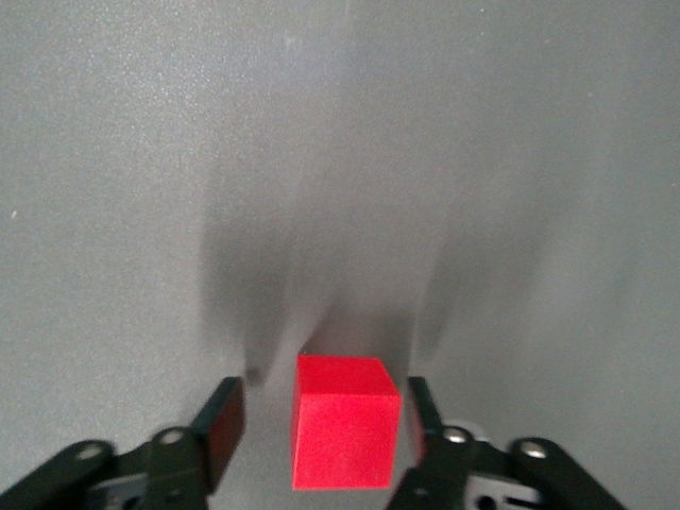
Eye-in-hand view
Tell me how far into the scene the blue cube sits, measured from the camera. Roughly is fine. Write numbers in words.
No blue cube in view.

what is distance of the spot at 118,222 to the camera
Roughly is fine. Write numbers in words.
Six inches.

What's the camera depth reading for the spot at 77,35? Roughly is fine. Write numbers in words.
Five inches.

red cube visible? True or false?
True.

